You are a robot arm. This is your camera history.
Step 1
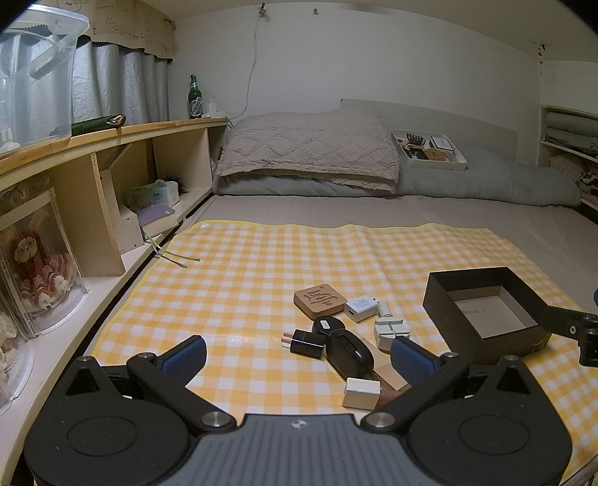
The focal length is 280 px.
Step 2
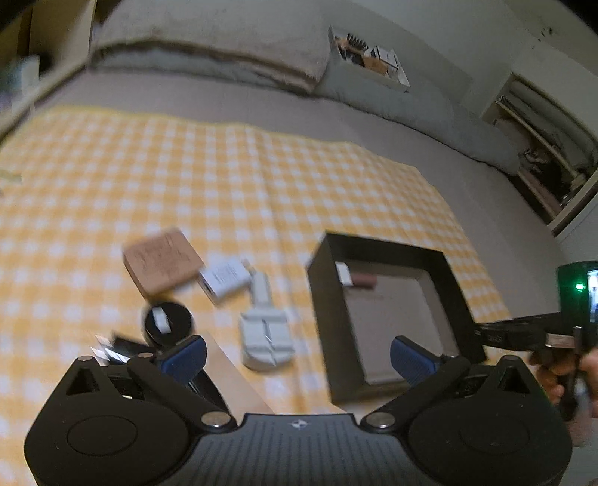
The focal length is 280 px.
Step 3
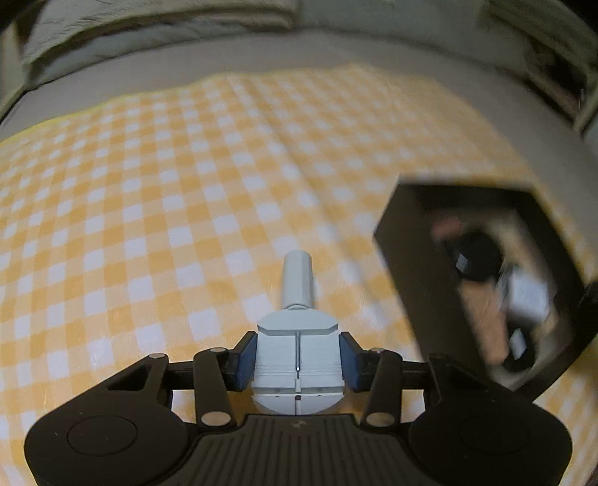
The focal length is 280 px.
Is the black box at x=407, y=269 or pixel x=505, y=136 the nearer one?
the black box at x=407, y=269
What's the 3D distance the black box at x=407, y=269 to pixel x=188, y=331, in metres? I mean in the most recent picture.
0.160 metres
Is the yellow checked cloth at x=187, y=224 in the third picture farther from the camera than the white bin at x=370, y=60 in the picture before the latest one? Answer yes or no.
no
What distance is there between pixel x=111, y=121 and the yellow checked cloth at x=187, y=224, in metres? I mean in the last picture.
0.233 metres
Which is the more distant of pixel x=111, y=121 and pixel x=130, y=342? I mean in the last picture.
pixel x=111, y=121
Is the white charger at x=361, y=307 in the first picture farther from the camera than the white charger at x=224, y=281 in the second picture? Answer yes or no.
yes
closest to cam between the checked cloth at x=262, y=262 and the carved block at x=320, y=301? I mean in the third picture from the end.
the carved block
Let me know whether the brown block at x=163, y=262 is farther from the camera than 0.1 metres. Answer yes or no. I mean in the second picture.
yes
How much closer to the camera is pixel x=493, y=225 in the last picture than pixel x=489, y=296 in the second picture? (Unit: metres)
0.226 metres
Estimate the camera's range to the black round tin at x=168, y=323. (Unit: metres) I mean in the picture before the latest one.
0.229 metres
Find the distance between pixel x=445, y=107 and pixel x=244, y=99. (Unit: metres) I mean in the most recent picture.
0.365 metres
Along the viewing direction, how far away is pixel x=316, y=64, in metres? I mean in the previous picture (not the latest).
0.648 metres
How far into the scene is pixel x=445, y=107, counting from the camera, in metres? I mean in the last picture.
0.402 metres
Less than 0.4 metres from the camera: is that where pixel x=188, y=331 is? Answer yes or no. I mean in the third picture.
yes
